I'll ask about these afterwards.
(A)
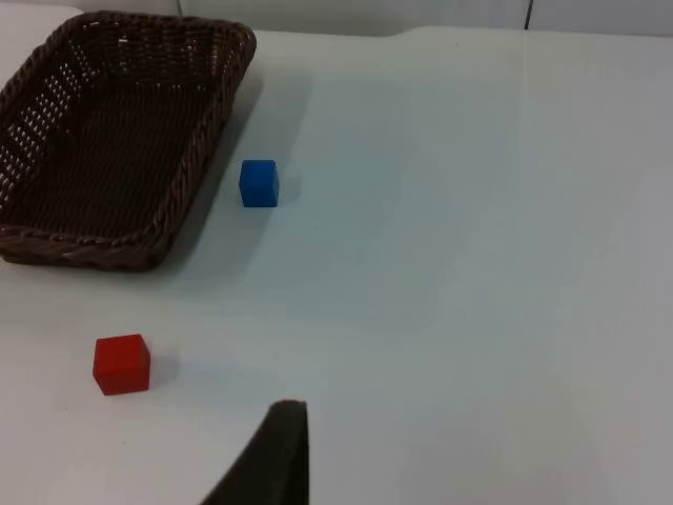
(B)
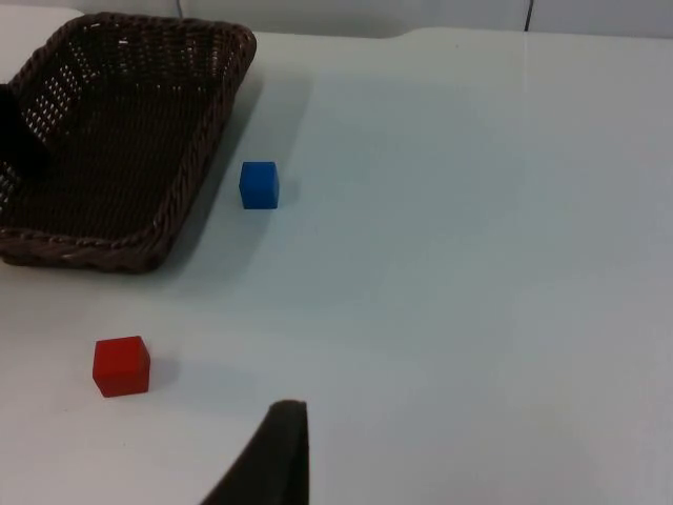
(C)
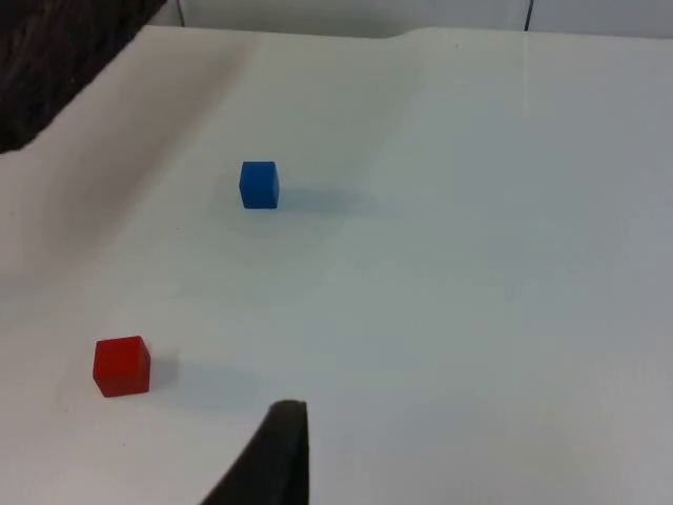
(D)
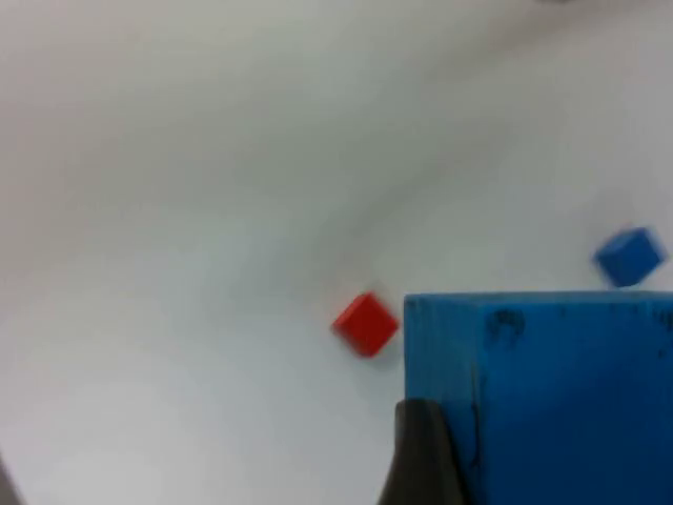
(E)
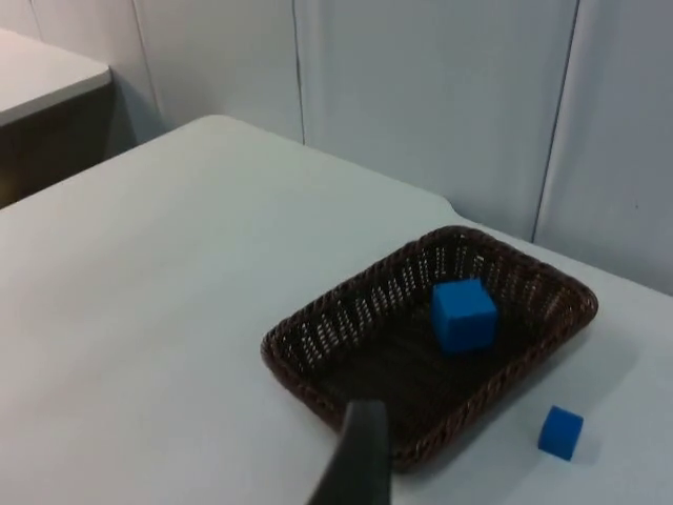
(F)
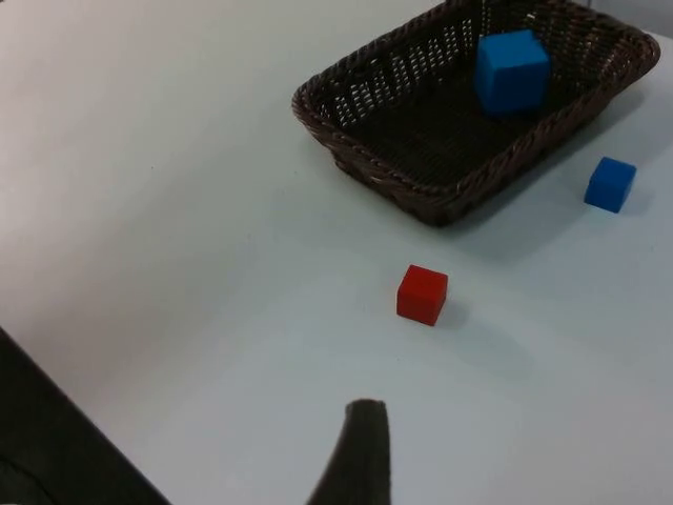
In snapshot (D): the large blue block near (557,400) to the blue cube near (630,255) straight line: 388 millimetres
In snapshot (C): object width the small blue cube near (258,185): 34 millimetres
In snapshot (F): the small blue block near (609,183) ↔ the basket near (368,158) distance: 194 millimetres
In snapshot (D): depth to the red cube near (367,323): 394 millimetres
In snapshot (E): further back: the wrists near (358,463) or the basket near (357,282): The basket
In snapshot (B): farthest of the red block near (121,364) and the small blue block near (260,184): The small blue block
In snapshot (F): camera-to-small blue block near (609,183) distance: 514 millimetres
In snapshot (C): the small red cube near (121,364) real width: 36 millimetres
